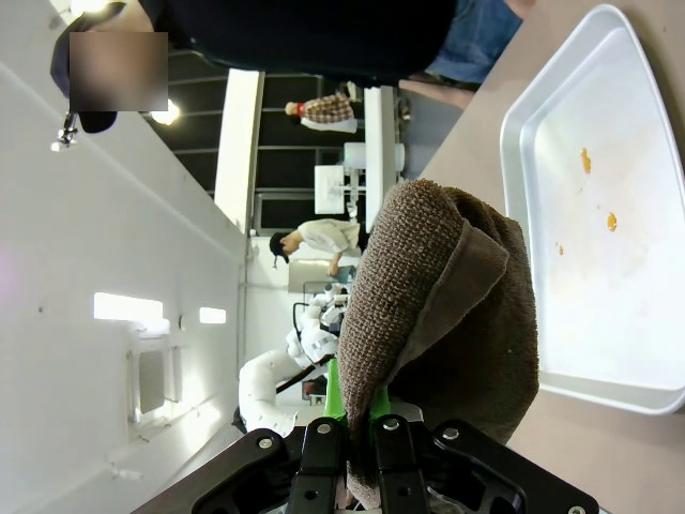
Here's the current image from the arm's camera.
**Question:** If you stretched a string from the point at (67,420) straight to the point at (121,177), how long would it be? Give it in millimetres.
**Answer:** 1712 mm

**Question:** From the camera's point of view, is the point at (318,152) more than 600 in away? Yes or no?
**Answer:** No

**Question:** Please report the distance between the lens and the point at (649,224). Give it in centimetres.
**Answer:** 25.7 cm

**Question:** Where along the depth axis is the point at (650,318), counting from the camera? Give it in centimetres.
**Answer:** 25.4 cm

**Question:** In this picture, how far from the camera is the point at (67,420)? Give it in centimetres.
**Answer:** 171.1 cm

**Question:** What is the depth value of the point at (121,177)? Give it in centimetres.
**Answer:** 249.9 cm

